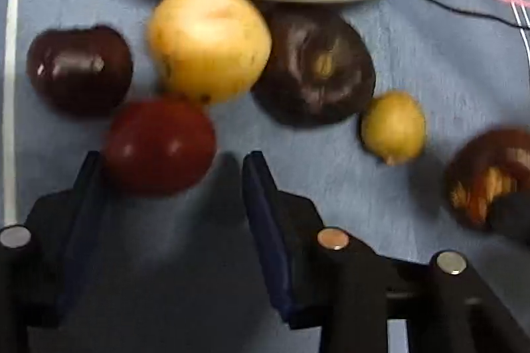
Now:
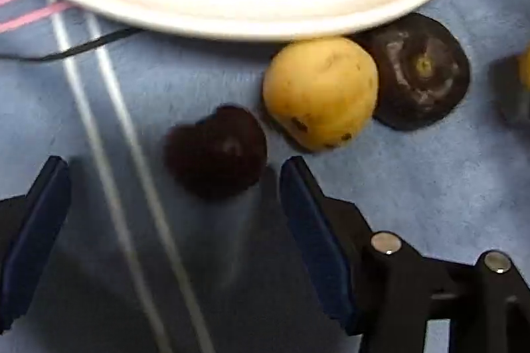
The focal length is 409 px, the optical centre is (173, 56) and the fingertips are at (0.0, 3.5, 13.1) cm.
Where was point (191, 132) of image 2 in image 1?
[58, 37]
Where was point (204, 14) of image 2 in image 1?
out of view
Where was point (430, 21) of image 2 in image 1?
[346, 26]
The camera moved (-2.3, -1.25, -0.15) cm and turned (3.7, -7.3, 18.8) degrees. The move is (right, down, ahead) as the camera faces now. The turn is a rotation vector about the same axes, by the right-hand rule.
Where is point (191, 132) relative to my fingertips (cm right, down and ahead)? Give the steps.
Match in image 1: (58, 37)
Lens distortion: small
Without the rotation = (58, 37) rotated by (-3.7, 7.3, -18.8) degrees = (116, 92)
Shift in x = 116 - 191 = -75 px
Pixels from centre = 116 - 173 = -57 px
Depth = (focal length * move right - pixels from centre * move ahead) / shift = (409 * (-2.3) - (-57) * (-0.15)) / (-75) = (-940.7 - 8.55) / (-75) = -949.25 / (-75) = 12.7 cm
Right of the camera = (x - centre x) * depth / focal length = (191 - 173) * 12.7 / 409 = 0.6 cm
Down from the camera = (y - centre y) * depth / focal length = (132 - 56) * 12.7 / 409 = 2.4 cm
Offset = (right, down, depth) - fingertips = (0.6, 2.4, 12.7) - (0.0, 3.5, 13.1) = (0.6, -1.1, -0.4) cm
Would closing now pinch that exact spot? maybe
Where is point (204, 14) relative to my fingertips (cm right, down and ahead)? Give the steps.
Match in image 1: out of view, so can't triangulate
Estimated depth: about 14.1 cm
Right of the camera = (x - centre x) * depth / focal length = (204 - 173) * 14.1 / 409 = 1.1 cm
Down from the camera = (y - centre y) * depth / focal length = (14 - 56) * 14.1 / 409 = -1.4 cm
Offset = (right, down, depth) - fingertips = (1.1, -1.4, 14.1) - (0.0, 3.5, 13.1) = (1.1, -4.9, 1.0) cm
Would closing now pinch that exact spot? no
